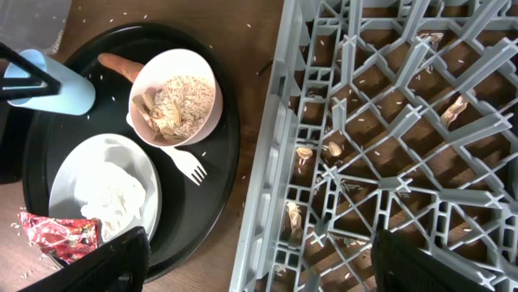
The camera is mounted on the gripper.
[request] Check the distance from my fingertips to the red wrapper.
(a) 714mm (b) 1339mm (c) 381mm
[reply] c
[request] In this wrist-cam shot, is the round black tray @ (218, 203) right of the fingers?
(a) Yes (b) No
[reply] b
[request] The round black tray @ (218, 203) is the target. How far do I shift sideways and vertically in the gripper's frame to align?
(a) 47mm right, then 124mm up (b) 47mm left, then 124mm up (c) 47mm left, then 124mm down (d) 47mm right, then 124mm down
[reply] c
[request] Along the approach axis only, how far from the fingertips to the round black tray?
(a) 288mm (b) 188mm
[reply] b
